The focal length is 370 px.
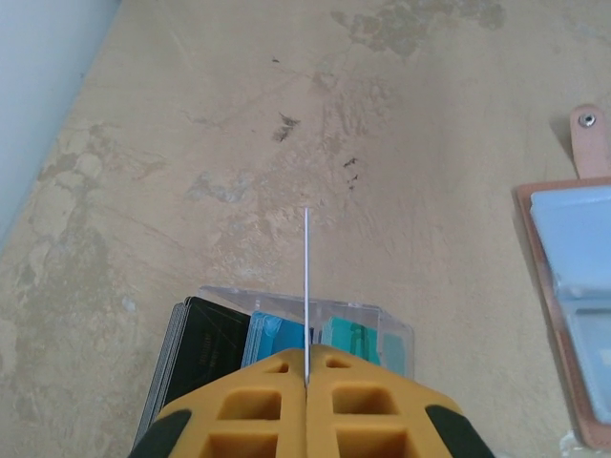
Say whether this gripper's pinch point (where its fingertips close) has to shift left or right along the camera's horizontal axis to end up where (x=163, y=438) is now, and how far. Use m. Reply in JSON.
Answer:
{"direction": "left", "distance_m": 0.022}

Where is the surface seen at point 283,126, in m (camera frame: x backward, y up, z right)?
(-0.343, 0.092, -0.017)

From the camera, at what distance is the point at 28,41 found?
0.452 meters

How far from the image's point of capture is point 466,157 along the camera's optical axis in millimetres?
284

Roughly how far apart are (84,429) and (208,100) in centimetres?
30.5

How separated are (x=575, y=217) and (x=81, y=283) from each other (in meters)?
0.370

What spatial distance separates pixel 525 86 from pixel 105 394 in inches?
15.76

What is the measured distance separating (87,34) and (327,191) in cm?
48.9

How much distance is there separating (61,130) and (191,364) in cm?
37.0

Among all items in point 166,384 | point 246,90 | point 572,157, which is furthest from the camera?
point 246,90

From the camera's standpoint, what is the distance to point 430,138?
0.983 ft

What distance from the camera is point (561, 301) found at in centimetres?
21.5

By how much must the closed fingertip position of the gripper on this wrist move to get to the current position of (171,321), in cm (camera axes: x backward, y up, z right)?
(-9.4, -1.4, -6.7)

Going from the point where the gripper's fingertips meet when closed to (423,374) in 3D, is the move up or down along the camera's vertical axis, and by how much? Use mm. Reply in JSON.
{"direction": "down", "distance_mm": 54}

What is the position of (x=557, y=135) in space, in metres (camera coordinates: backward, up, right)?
(-0.276, 0.069, 0.192)

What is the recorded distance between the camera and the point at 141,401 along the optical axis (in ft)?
0.819

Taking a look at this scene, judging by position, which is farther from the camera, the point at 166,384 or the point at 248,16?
the point at 248,16

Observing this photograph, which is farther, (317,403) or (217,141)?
(217,141)

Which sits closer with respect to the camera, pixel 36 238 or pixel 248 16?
pixel 36 238

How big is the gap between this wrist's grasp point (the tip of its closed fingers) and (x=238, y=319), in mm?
119

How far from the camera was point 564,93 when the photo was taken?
0.292 meters

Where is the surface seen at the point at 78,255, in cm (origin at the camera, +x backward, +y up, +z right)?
(-32.4, -2.5, -19.6)

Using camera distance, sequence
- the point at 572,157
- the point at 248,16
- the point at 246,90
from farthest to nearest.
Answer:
the point at 248,16, the point at 246,90, the point at 572,157

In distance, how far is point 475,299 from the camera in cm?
23.3

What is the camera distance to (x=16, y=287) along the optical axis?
1.058 feet

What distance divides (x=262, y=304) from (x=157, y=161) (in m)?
0.189

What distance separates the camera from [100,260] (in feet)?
1.037
